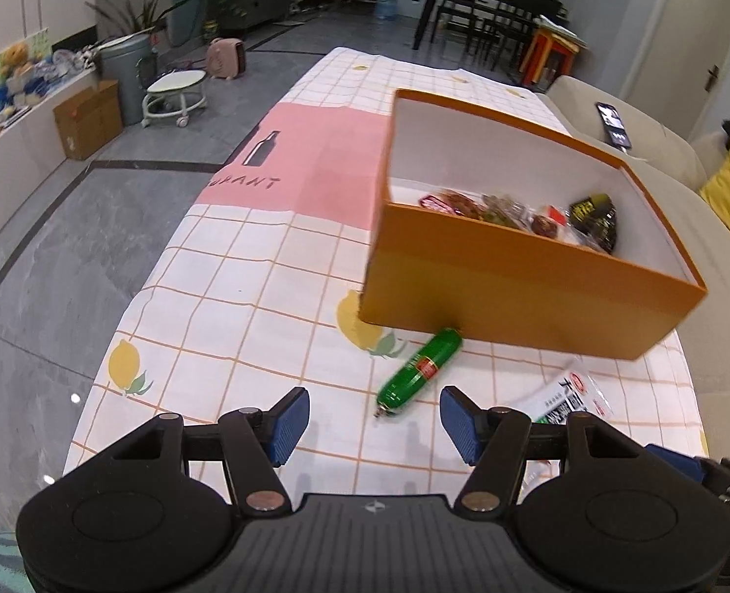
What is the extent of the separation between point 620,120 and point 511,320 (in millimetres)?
946

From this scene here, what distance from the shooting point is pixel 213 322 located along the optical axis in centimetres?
26.8

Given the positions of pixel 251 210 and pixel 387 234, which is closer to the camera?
pixel 387 234

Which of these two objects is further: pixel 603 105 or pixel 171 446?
pixel 603 105

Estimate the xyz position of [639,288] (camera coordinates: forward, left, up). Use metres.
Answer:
(0.221, -0.208, 0.008)

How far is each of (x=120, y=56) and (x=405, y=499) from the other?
5.701 ft

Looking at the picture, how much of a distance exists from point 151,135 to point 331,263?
54.58 inches

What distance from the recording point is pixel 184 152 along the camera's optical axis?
1137mm

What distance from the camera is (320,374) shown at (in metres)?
0.256

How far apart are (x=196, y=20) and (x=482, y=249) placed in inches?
120.92

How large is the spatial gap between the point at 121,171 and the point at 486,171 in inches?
48.97

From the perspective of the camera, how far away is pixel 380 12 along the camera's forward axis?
3581mm

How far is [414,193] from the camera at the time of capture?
40.7 cm

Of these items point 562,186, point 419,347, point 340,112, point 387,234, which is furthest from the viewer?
point 340,112

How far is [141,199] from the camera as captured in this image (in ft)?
3.145

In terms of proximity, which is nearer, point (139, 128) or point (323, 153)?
point (323, 153)

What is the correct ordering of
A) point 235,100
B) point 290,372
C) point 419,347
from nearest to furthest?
point 290,372 → point 419,347 → point 235,100

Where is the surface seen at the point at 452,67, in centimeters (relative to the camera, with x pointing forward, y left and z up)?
(245.2, -68.3, 183.6)

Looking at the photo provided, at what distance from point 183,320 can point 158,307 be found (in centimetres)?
2.9

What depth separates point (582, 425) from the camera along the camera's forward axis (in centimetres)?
8.1

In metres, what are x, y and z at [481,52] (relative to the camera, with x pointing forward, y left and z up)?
(3.072, -1.192, 2.558)

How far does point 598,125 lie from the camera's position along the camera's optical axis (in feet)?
2.541

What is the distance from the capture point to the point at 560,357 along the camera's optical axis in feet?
0.964
